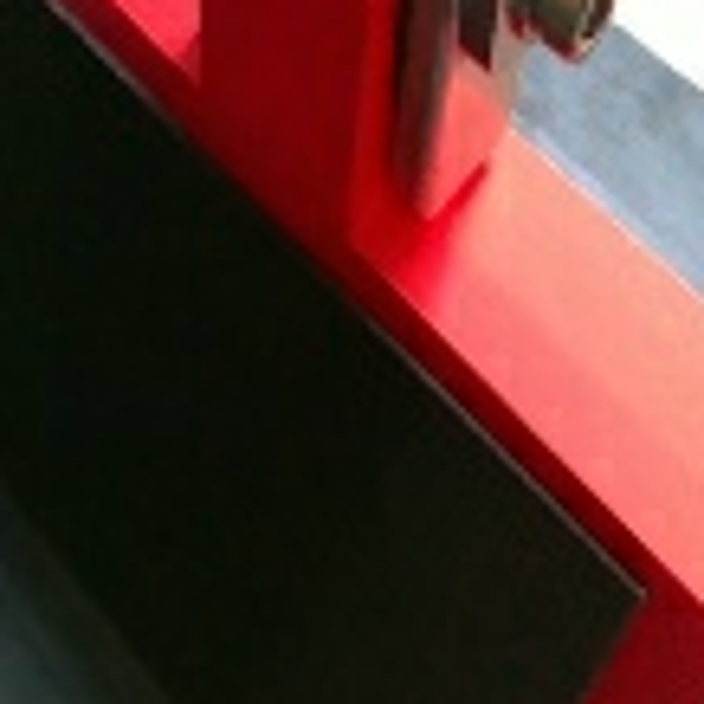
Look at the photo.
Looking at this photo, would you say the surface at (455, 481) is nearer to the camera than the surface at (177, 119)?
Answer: yes
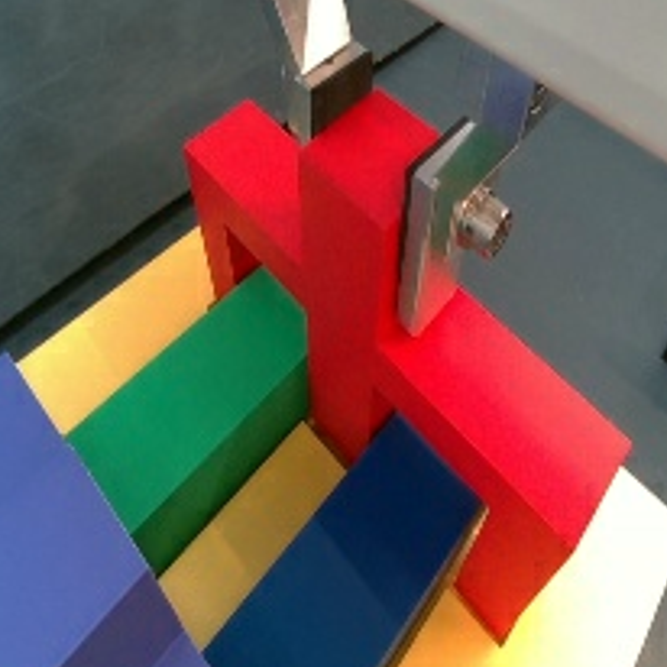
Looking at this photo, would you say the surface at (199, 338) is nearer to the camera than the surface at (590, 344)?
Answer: yes
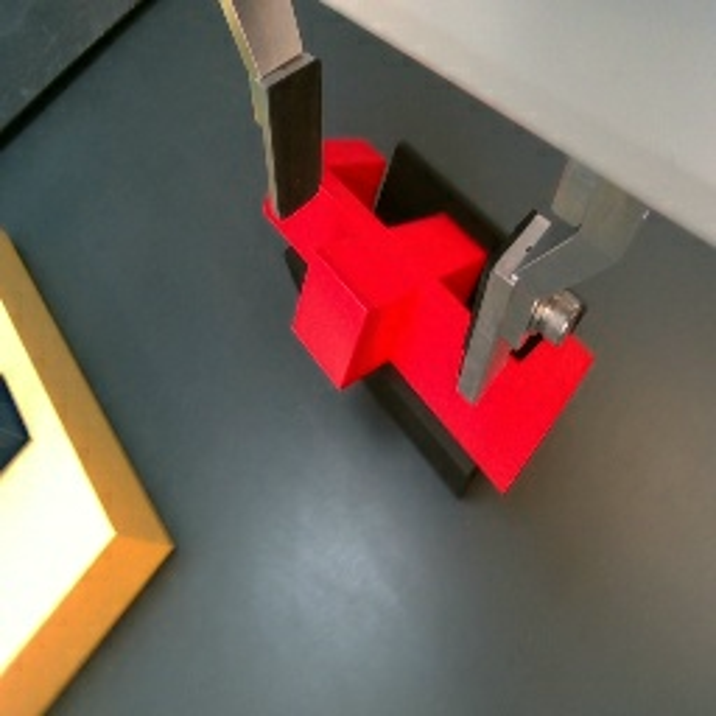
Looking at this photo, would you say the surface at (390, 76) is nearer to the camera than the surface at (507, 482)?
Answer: no
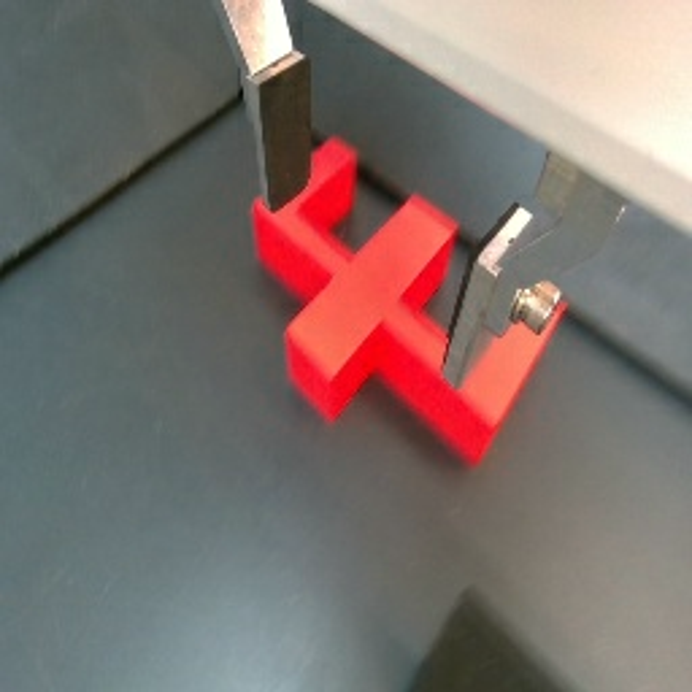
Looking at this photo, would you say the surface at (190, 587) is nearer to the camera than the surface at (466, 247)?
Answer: yes
